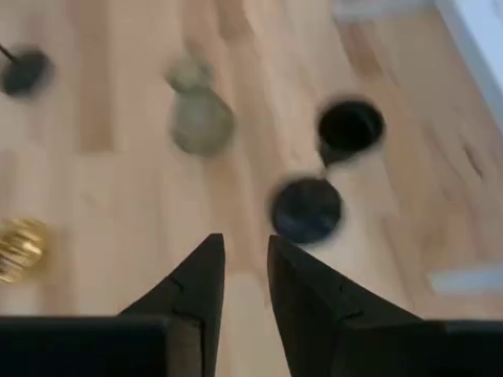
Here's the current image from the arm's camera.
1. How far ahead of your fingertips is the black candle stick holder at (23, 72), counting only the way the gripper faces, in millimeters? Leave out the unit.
328
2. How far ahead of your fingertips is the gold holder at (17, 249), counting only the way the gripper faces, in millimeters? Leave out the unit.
190
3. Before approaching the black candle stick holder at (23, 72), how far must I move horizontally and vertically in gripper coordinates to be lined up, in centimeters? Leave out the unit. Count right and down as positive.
-23.7, -4.5
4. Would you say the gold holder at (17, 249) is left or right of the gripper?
left
